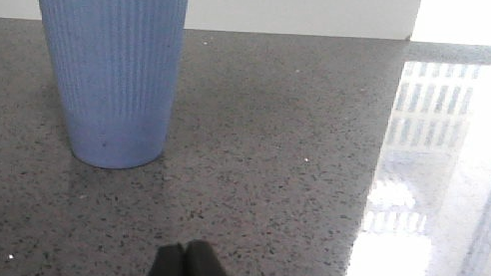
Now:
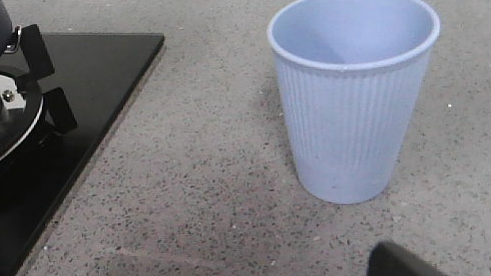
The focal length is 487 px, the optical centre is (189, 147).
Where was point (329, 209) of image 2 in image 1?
[101, 173]
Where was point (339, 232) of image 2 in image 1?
[108, 191]
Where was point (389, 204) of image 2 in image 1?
[161, 168]
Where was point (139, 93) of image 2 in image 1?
out of view
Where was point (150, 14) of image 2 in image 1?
out of view
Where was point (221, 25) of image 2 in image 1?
[12, 39]
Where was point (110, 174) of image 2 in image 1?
out of view
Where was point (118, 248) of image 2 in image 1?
out of view
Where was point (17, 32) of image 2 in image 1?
out of view
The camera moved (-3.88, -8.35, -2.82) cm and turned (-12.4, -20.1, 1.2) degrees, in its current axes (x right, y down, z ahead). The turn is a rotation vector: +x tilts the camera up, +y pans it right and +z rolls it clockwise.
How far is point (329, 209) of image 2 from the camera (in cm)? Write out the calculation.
Match in image 1: (101, 173)
Lens distortion: small
Corrected for the turn = (101, 173) rotated by (12.4, 20.1, -1.2) degrees = (274, 66)
Shift in y = 66 − 209 = -143 px
Pixels from centre = 66 − 147 = -81 px
Depth = (focal length × move down − pixels from centre × move ahead) / shift = (487 × (-8.35) − (-81) × (-2.82)) / (-143) = (-4066.45 − 228.42) / (-143) = -4294.87 / (-143) = 30.0 cm
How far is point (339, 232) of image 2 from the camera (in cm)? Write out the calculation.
Match in image 1: (108, 191)
Lens distortion: small
Corrected for the turn = (108, 191) rotated by (12.4, 20.1, -1.2) degrees = (281, 84)
Shift in y = 84 − 232 = -148 px
Pixels from centre = 84 − 147 = -63 px
Depth = (focal length × move down − pixels from centre × move ahead) / shift = (487 × (-8.35) − (-63) × (-2.82)) / (-148) = (-4066.45 − 177.66) / (-148) = -4244.11 / (-148) = 28.7 cm
